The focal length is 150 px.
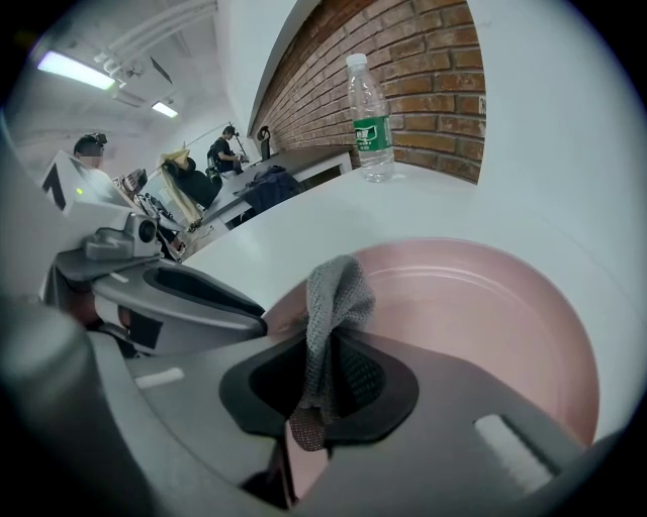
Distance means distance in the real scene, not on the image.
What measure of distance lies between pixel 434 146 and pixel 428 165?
67mm

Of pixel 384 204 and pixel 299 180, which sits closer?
pixel 384 204

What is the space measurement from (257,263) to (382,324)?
175 millimetres

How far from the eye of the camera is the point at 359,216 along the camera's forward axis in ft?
0.699

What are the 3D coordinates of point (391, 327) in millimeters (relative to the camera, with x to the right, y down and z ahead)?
(51, 56, 102)

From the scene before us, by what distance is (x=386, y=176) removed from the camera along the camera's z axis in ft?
0.862

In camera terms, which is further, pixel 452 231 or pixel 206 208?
pixel 206 208

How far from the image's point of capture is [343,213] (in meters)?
0.230

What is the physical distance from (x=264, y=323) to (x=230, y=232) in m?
0.274

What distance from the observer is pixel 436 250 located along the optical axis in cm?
10.5

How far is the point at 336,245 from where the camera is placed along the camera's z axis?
7.25 inches

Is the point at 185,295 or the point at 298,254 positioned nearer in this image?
the point at 185,295

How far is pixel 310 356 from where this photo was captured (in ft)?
0.273

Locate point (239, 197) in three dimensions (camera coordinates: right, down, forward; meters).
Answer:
(-0.357, -0.238, 0.590)

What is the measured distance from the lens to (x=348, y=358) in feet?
0.245

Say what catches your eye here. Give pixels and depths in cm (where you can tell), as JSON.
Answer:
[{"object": "grey cloth", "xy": [335, 294], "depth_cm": 10.1}, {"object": "pink plate", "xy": [486, 302]}]

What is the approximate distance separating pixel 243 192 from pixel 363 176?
53.5 cm

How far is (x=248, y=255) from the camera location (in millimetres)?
226
